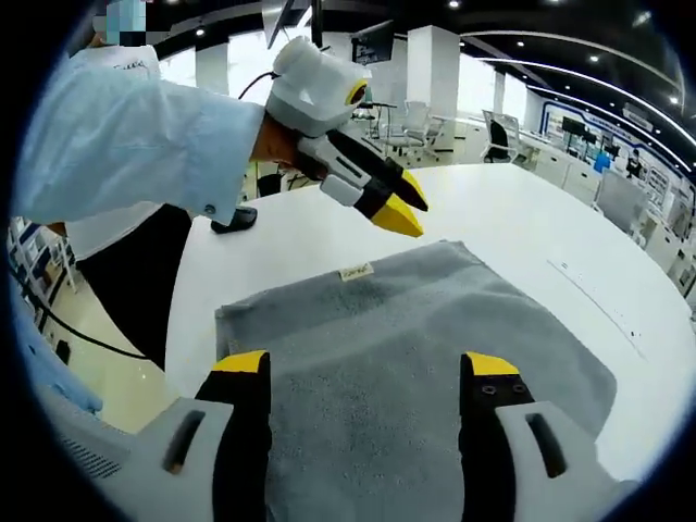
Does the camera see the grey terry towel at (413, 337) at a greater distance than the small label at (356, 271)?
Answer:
No
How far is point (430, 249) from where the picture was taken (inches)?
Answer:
12.4 in
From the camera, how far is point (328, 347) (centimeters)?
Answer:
20.2 cm
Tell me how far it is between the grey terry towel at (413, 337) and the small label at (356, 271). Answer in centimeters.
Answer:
10.6 cm
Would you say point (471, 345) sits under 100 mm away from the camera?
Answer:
No
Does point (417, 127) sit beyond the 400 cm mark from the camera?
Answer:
No
